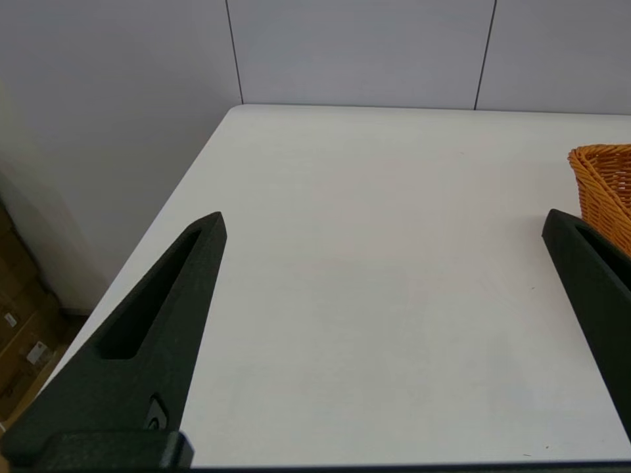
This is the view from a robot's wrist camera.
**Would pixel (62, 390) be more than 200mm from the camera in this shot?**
No.

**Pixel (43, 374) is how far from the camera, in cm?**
Roughly 115cm.

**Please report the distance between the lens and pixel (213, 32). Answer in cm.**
Roughly 67cm.

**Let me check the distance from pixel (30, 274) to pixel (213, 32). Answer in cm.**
Roughly 78cm.

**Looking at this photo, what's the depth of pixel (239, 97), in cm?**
Roughly 73cm.

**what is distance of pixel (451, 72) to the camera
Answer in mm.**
Roughly 661mm.

